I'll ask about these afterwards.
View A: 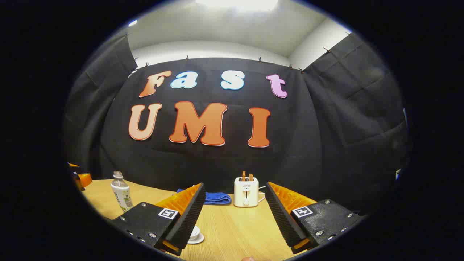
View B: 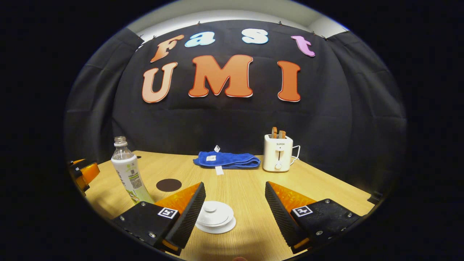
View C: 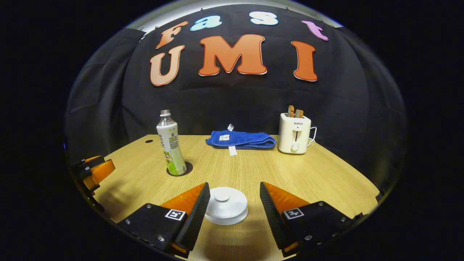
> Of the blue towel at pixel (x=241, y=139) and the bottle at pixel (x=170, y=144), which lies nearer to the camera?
The bottle.
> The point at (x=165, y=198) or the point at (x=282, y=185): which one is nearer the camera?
The point at (x=165, y=198).
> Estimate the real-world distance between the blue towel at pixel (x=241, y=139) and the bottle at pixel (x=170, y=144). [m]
0.381m.
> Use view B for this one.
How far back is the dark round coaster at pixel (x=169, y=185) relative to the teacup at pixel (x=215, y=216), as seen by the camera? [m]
0.166m.
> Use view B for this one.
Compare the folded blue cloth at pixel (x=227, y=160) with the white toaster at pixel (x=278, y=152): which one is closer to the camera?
The white toaster.
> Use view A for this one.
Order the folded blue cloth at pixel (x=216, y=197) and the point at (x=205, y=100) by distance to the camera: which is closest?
The folded blue cloth at pixel (x=216, y=197).
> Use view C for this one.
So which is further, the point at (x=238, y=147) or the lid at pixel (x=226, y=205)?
The point at (x=238, y=147).
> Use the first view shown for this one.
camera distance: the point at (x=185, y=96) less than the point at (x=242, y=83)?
Yes.
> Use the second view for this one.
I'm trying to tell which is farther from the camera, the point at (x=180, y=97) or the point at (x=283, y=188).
The point at (x=180, y=97).
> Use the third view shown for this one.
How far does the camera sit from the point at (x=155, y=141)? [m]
0.620m.
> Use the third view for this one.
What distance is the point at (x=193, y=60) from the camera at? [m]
0.538m.
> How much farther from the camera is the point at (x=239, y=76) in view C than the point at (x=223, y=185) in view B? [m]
0.230m.
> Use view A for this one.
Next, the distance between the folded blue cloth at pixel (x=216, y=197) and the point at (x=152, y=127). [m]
0.674m.
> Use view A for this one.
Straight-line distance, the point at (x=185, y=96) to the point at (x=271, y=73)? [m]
0.965m.
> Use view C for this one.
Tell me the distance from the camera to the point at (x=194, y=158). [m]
0.440m.
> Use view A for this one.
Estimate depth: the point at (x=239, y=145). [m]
0.844m.
